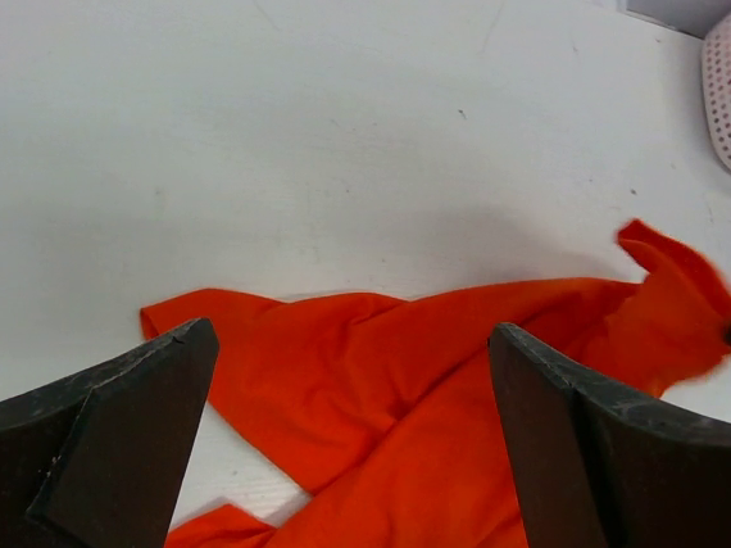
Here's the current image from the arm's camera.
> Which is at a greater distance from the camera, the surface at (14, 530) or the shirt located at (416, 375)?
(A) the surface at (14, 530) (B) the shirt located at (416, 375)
(B) the shirt located at (416, 375)
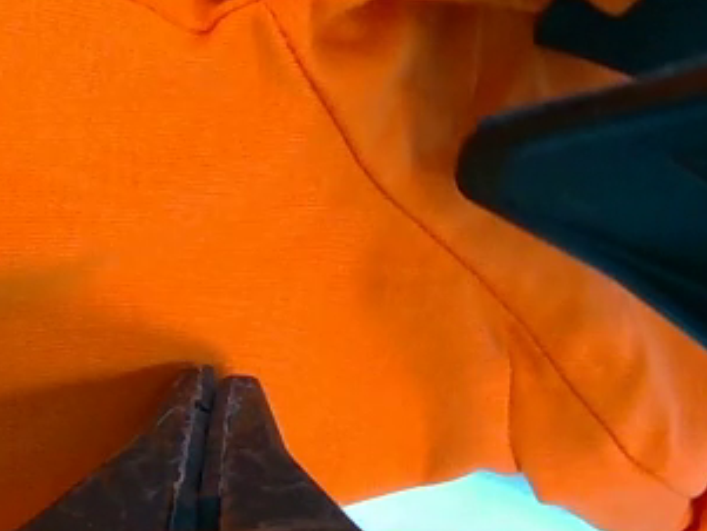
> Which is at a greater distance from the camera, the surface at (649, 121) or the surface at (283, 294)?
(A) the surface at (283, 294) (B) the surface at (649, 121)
(A) the surface at (283, 294)
